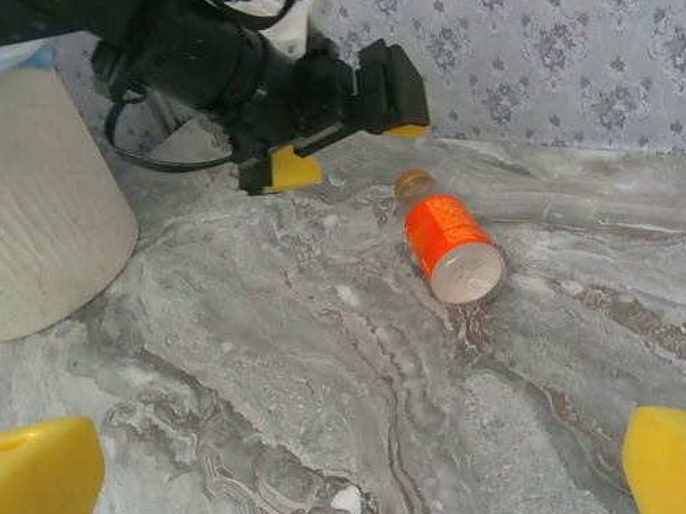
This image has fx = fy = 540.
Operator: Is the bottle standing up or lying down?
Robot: Lying on its side
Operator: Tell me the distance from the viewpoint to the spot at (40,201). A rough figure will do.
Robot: 19 in or so.
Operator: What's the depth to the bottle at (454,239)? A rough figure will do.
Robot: The bottle at (454,239) sits about 16 in away.
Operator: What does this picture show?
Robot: A bottle with an orange label lies on a grey marble-patterned surface, with a black robotic gripper with yellow tips above it, a pale ribbed container at the left and floral wallpaper behind.
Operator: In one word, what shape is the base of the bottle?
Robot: Round
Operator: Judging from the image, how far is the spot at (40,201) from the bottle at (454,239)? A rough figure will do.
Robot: 15 in or so.
